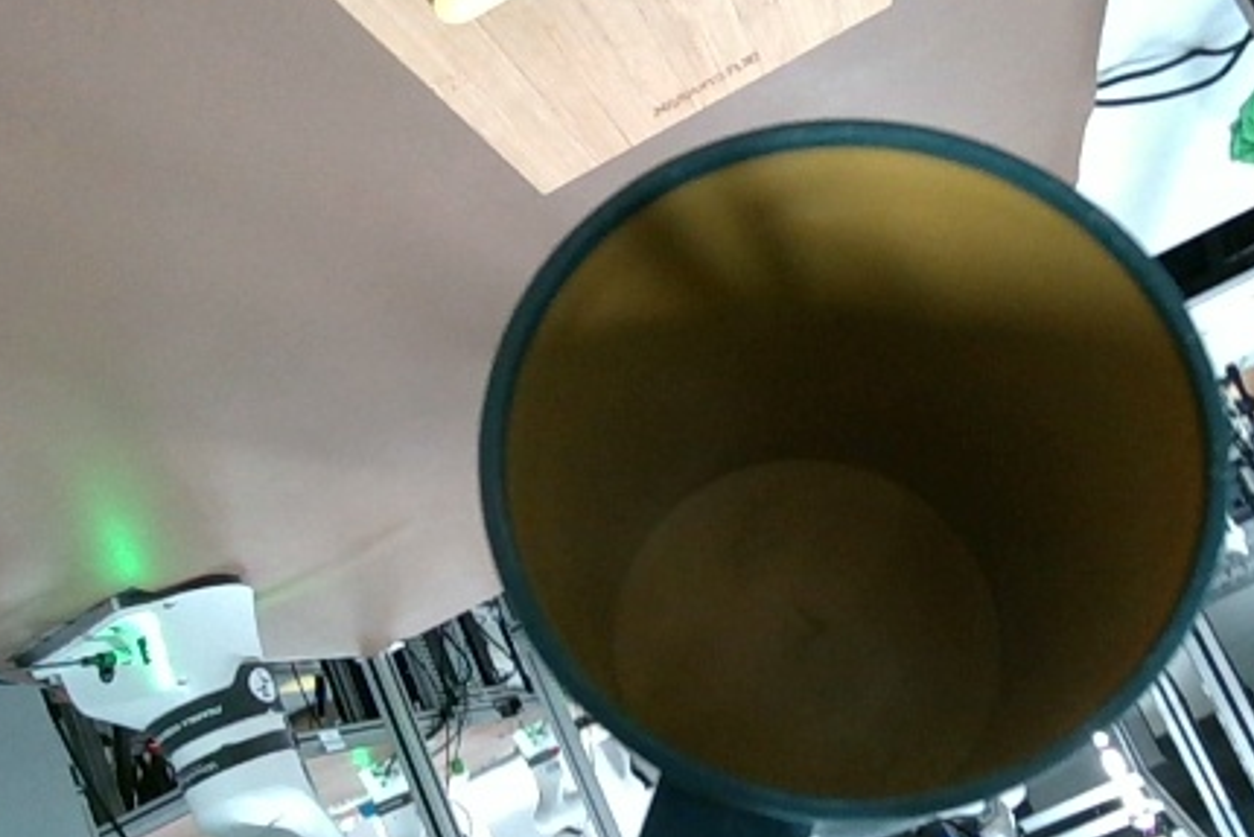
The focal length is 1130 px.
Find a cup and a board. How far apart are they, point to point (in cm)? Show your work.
Cup: pixel (850, 433), depth ≈ 18.1 cm
Board: pixel (608, 39), depth ≈ 58.1 cm
Offset in the image plane ≈ 25.5 cm
Depth offset = 58.1 - 18.1 = 40.0 cm
Distance = √(offset in the image plane² + depth offset²) = √(25.5² + 40.0²) = 47.4 cm
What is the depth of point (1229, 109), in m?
1.163
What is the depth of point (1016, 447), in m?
0.158
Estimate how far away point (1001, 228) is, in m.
0.131
